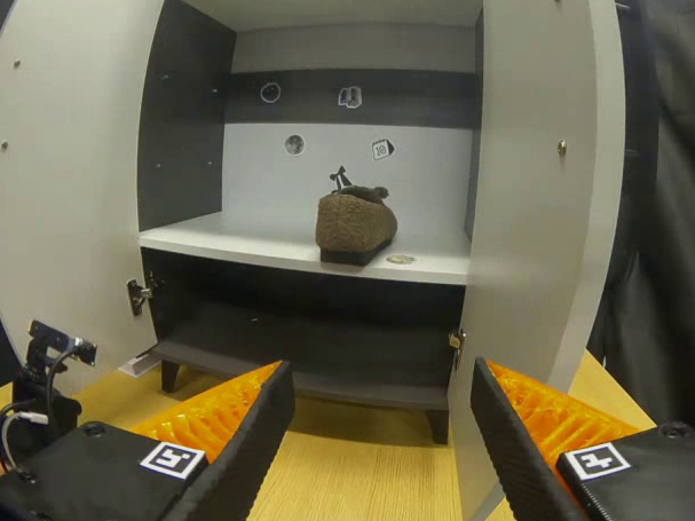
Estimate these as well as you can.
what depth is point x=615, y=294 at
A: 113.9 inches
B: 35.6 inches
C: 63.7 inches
B
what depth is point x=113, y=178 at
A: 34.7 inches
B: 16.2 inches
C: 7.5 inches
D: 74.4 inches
B
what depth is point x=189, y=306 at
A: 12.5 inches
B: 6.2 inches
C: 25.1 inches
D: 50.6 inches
C
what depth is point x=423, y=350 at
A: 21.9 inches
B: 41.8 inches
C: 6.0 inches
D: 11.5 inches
A
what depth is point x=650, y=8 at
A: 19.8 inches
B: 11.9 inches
A
